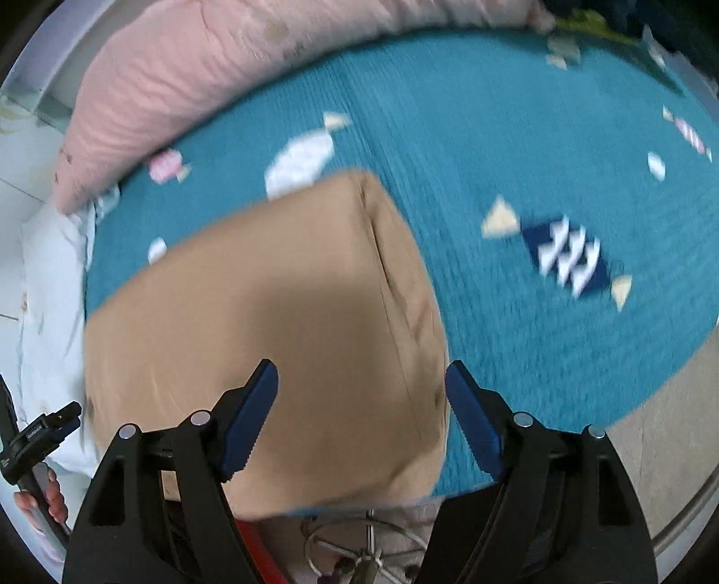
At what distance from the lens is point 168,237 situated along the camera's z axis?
0.322 m

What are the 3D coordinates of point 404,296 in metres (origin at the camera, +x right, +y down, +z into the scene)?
(0.034, 0.004, 0.201)

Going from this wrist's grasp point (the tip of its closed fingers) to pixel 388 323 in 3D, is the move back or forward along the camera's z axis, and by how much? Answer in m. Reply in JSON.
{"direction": "forward", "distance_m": 0.064}

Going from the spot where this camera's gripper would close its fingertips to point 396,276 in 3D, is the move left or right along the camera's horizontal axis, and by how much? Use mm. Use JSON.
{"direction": "right", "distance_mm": 28}

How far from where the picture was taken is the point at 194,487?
0.148 feet

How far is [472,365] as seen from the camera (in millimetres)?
200

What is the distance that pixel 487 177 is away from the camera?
228mm

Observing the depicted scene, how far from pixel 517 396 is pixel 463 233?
0.481ft

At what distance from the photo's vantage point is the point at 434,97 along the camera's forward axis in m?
0.257

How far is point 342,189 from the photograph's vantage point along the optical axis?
225 millimetres

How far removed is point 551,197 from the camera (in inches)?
8.18

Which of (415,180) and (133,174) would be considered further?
(133,174)

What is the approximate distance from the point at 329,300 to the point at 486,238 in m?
0.143

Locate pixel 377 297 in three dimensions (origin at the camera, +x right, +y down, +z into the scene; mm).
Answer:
(15, 5, 199)

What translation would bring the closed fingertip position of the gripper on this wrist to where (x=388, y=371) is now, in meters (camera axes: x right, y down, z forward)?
(0.020, 0.019, 0.054)

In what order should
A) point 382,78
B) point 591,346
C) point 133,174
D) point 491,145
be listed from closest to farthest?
point 591,346, point 491,145, point 382,78, point 133,174

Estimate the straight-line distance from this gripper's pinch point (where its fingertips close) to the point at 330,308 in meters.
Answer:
0.076

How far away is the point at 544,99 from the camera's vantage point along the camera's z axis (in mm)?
223

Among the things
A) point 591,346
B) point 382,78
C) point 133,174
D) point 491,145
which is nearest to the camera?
point 591,346

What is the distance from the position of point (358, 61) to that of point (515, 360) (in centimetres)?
41.7

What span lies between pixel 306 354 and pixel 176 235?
0.276m

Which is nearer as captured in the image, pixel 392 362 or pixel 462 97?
pixel 392 362

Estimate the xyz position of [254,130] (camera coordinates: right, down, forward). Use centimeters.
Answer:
(-14.2, -22.1, 31.5)

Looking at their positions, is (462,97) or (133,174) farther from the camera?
(133,174)

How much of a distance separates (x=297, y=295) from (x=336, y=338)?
4.5 cm

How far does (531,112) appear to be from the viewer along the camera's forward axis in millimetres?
226

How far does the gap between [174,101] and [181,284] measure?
0.288 metres
